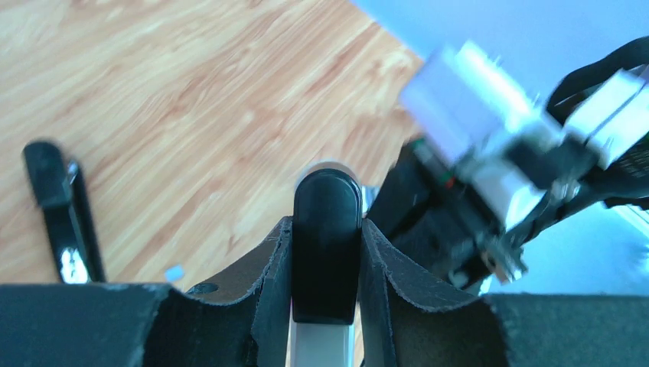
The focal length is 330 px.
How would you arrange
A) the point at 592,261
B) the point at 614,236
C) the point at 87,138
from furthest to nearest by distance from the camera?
the point at 614,236 → the point at 592,261 → the point at 87,138

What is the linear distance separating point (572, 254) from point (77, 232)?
2.372ft

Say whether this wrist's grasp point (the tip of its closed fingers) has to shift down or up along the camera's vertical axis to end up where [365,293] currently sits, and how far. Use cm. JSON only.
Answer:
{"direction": "down", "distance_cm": 2.2}

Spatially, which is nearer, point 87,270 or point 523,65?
point 87,270

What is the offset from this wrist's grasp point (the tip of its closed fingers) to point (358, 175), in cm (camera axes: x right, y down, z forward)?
(4.2, -3.3, 33.2)

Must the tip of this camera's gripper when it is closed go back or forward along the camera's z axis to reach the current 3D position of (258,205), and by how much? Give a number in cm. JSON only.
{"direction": "forward", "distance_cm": 25.9}

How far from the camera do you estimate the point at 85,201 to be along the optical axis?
335 millimetres

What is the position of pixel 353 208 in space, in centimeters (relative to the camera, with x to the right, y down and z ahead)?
(0.9, 0.8, 12.2)

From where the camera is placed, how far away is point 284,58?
51.6 centimetres

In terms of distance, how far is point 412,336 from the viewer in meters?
0.059

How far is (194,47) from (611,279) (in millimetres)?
809

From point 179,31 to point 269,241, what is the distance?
1.530 feet

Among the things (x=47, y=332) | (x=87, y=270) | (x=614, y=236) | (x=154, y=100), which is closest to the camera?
(x=47, y=332)

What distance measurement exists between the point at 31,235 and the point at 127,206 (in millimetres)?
82

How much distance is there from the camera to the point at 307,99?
50.1 cm

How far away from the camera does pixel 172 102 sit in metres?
0.419

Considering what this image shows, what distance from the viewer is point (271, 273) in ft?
0.287

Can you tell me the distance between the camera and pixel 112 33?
425mm

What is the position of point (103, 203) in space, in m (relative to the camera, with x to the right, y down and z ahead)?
(-0.239, 0.018, 0.346)

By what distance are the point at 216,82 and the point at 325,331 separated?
0.408 m

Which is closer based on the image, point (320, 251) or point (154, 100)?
point (320, 251)

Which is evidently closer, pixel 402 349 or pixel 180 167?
pixel 402 349

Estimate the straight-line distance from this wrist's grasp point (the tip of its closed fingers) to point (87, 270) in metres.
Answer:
0.259

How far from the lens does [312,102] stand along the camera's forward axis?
503 mm

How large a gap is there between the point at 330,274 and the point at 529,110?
89mm

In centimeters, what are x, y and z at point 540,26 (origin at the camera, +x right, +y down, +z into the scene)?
(36.1, -27.5, 56.1)

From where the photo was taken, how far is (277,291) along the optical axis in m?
0.093
